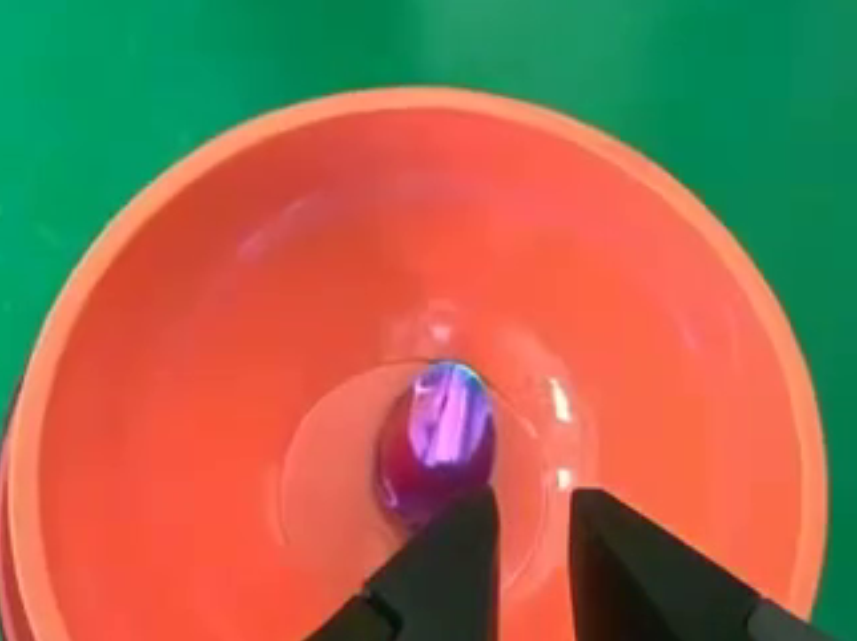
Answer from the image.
- Give me the side offset to the bowl at pixel (395,405), measured from the fingertips. (Unit: cm)
- 4 centimetres left
- How far past the fingertips, in the pointing direction, is the bowl at pixel (395,405), in cm?
- 23 centimetres
